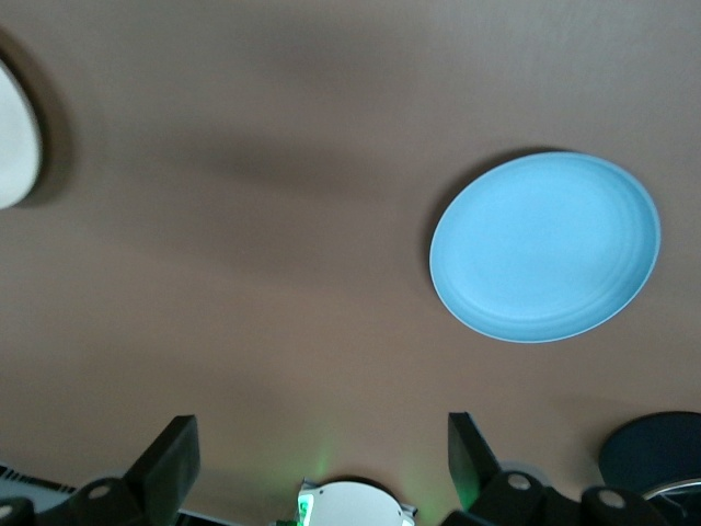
Which side of the fingers is the blue plate at 546,246 on, and how far over (m)? Positive means right.
0.200
in gripper frame, up/down to the blue plate at 546,246 (m)? Count up as positive.
0.049
